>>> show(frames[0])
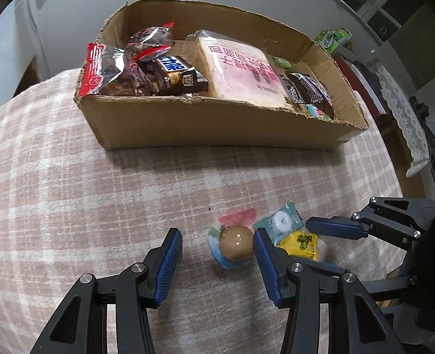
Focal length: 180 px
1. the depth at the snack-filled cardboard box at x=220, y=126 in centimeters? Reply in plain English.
Around 11.8 cm.
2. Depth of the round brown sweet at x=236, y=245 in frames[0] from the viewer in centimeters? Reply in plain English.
11.8 cm.
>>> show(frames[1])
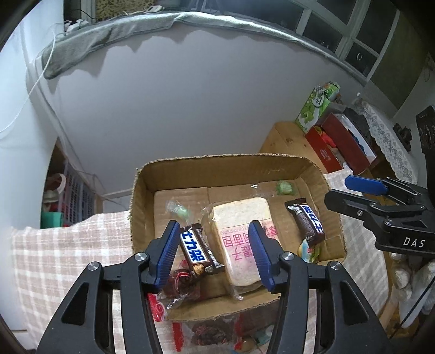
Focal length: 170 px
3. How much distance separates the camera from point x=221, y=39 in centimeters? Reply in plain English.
It's roughly 35.8 cm from the lens.
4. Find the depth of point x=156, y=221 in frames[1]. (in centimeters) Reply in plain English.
Depth: 20.8 cm.
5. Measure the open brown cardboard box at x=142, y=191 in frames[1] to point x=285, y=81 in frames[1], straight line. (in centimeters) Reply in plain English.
My estimate is 66.8 cm.
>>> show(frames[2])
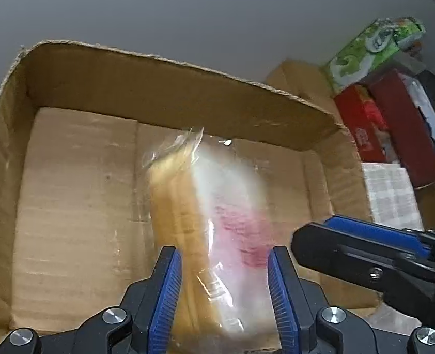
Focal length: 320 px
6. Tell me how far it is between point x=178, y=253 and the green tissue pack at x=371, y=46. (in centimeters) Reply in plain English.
Just about 83.1 cm.
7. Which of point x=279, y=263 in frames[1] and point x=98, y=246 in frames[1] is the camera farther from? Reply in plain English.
Point x=98, y=246 in frames[1], I'd say.
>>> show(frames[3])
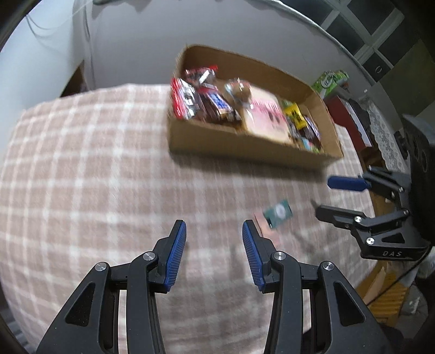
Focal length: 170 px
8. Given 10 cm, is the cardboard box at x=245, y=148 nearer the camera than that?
no
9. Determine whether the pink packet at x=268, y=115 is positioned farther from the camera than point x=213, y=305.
yes
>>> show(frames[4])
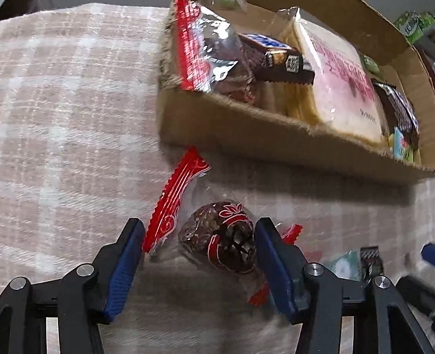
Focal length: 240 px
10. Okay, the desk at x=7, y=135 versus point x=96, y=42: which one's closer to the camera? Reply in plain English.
Looks like the desk at x=7, y=135.
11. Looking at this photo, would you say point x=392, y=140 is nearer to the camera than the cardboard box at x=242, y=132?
no
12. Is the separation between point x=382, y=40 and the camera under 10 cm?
no
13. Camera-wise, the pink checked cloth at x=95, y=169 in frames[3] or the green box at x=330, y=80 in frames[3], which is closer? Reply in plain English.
Closer: the pink checked cloth
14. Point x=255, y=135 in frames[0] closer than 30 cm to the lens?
yes
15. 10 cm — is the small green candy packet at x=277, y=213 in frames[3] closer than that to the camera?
no
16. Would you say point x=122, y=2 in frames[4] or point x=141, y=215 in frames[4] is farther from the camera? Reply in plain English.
Point x=122, y=2 in frames[4] is further away.
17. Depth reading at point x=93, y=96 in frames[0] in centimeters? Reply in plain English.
About 7.0 cm.
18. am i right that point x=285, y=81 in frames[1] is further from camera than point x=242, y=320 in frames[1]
yes
